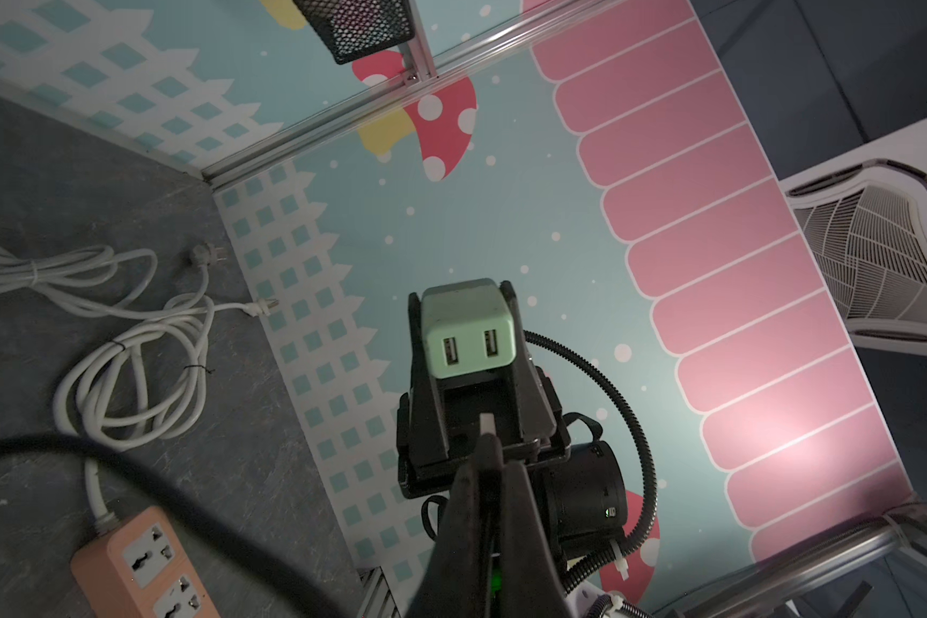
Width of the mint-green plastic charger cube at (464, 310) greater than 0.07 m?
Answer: No.
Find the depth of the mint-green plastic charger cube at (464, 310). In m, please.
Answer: Around 0.166 m.
